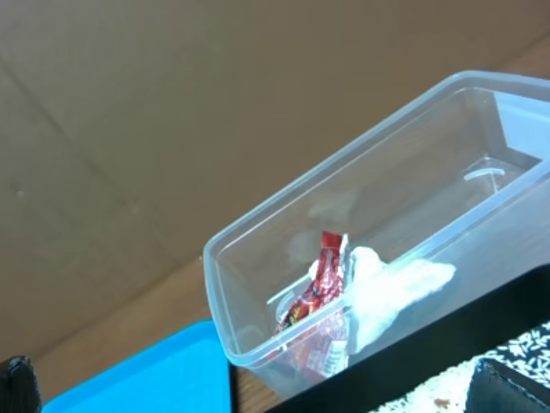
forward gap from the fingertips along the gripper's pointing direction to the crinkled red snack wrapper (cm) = 17.4
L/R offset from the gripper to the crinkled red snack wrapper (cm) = 4.5 right
